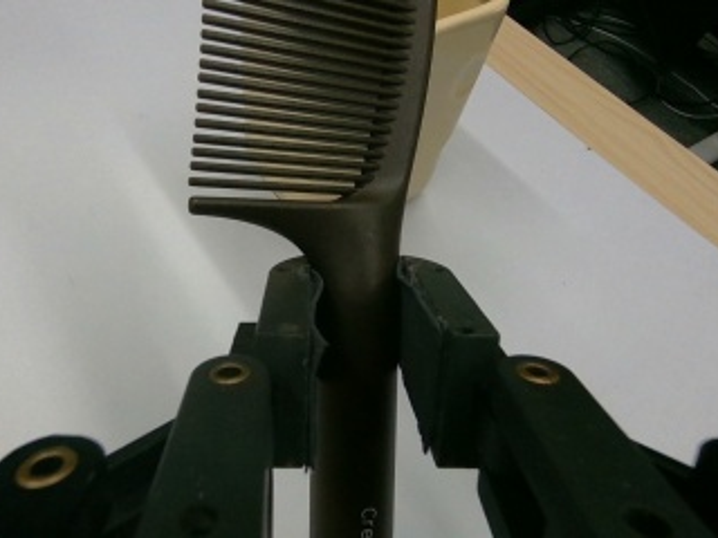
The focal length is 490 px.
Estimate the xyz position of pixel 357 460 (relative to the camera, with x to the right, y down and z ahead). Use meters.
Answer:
(0.000, 0.034, 0.086)

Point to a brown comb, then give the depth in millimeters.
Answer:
[324,101], 82 millimeters

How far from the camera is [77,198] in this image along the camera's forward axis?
23.0 cm

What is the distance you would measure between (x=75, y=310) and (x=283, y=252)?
3.80 inches

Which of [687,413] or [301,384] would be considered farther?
[687,413]

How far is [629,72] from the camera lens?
1.552 meters

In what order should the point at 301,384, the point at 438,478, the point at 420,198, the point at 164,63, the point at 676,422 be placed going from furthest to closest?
1. the point at 164,63
2. the point at 420,198
3. the point at 676,422
4. the point at 438,478
5. the point at 301,384

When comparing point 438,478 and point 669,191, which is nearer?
point 438,478

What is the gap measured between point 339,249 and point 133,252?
0.171 metres

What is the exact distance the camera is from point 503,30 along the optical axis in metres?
0.413

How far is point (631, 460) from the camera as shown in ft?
0.181

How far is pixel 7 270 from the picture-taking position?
0.203 meters

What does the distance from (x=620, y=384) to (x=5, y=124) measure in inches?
13.21

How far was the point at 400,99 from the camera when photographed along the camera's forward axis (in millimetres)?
84

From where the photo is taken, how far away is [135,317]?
0.204m

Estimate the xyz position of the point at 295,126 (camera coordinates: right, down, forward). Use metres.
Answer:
(-0.011, -0.024, 0.081)

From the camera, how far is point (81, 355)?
0.625ft
